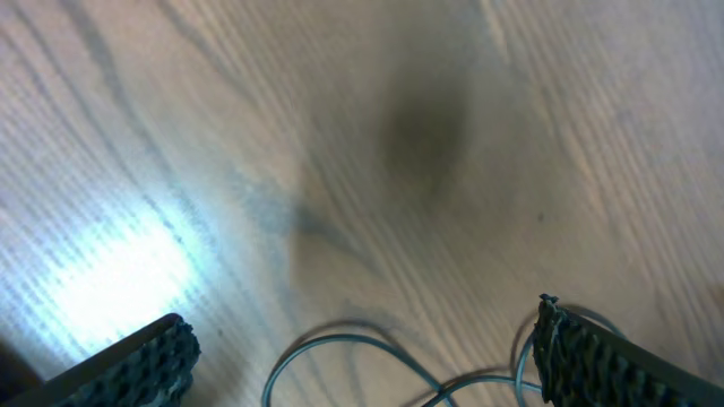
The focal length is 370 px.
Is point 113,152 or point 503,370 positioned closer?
point 113,152

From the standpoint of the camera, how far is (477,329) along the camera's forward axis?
0.903 feet

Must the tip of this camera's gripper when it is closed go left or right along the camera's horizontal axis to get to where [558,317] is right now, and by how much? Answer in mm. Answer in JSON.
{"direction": "right", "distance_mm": 47}

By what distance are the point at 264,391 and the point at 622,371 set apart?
0.725ft

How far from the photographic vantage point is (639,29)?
1.056 feet

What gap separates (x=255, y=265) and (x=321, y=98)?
11.7cm

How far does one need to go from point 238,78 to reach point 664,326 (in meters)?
0.41

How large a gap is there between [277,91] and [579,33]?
0.838 feet

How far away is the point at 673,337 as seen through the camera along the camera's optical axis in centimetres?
32.8

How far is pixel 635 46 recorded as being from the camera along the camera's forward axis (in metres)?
0.32

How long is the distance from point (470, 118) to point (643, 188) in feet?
0.59

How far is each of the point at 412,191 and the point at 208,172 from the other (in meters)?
0.14

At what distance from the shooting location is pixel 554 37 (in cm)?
29.8

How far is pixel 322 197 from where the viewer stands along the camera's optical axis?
0.806 feet

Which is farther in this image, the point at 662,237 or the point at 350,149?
the point at 662,237

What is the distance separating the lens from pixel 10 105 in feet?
0.66

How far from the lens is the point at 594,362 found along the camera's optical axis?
7.2 centimetres

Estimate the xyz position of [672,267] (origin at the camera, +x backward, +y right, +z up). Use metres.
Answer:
(-0.329, 0.279, -0.058)

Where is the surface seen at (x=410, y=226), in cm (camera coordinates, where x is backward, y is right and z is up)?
(-26.2, 3.2, -1.6)

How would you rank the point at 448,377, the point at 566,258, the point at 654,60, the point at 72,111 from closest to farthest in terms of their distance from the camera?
the point at 72,111 → the point at 448,377 → the point at 566,258 → the point at 654,60

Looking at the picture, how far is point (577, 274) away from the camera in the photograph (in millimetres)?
300

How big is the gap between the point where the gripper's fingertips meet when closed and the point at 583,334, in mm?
51

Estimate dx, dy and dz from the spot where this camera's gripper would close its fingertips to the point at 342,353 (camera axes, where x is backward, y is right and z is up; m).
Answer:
(-0.153, -0.014, -0.068)

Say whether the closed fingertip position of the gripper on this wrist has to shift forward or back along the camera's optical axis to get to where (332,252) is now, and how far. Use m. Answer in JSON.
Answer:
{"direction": "forward", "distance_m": 0.152}

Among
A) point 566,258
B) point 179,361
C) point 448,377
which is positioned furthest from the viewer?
point 566,258

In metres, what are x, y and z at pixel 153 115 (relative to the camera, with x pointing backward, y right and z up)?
(-0.219, -0.127, 0.053)
